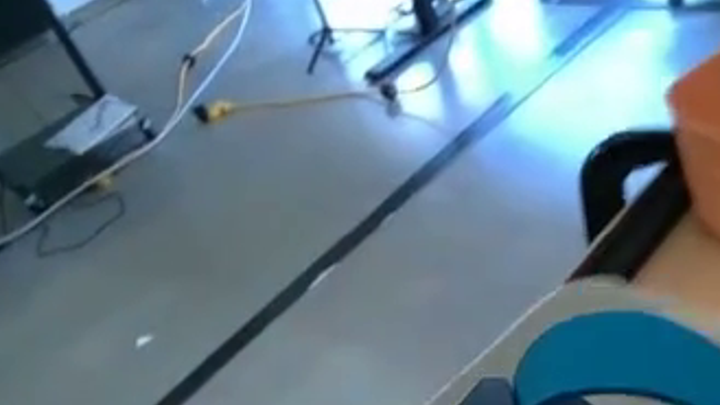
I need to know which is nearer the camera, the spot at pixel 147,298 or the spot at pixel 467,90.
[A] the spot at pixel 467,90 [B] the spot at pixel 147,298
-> [B] the spot at pixel 147,298
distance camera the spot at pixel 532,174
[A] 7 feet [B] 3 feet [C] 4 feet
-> [A] 7 feet
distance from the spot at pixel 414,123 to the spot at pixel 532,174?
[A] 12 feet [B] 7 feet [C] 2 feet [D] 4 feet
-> [C] 2 feet
